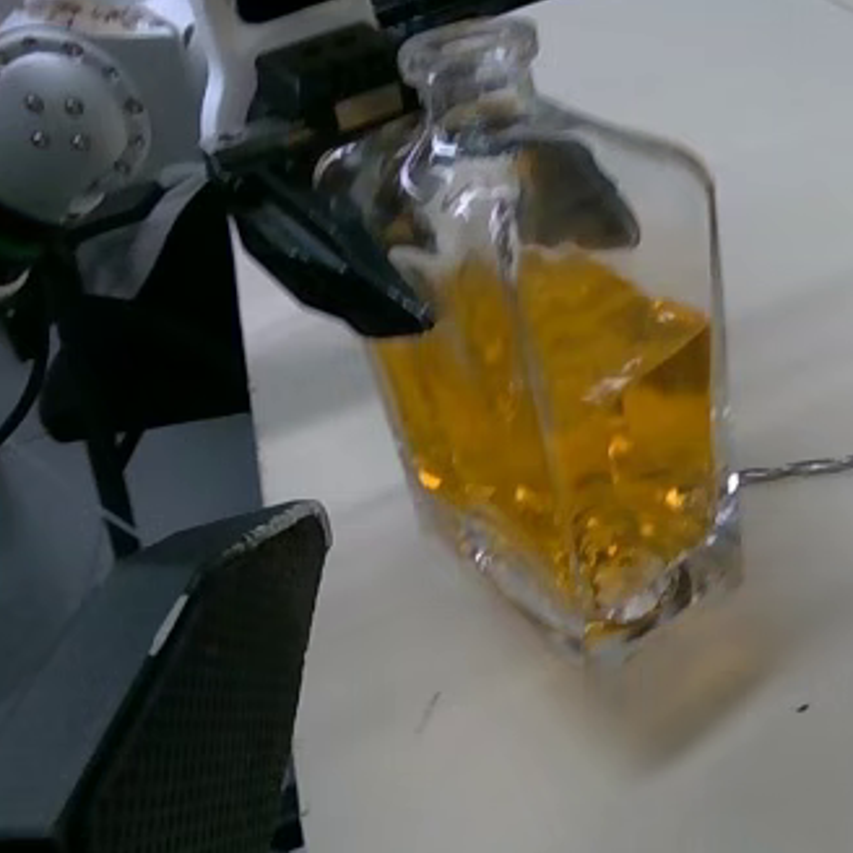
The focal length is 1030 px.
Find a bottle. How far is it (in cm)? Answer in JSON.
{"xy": [555, 409], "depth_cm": 23.1}
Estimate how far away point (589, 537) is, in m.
0.26
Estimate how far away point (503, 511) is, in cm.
26.7
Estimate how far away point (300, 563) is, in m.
0.10
